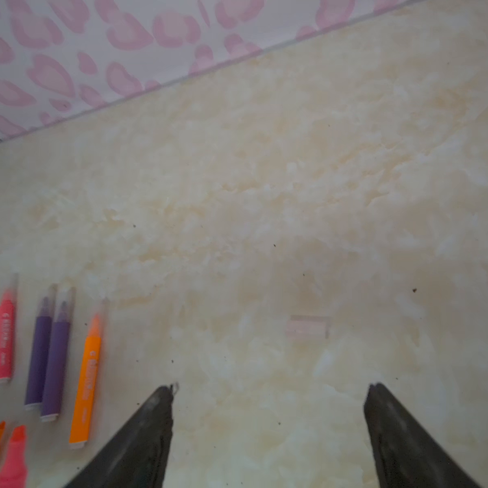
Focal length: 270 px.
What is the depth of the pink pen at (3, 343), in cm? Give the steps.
Real span: about 12.7 cm
Endpoints: (1, 383), (7, 287)
Span in the image = sqrt((7 - 1)^2 + (383 - 287)^2) = 96 px
Depth = focal length * real span / span in the image = 270 * 12.7 / 96 = 35.7 cm
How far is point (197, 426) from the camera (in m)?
0.248
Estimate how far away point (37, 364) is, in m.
0.312
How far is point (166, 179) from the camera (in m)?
0.380
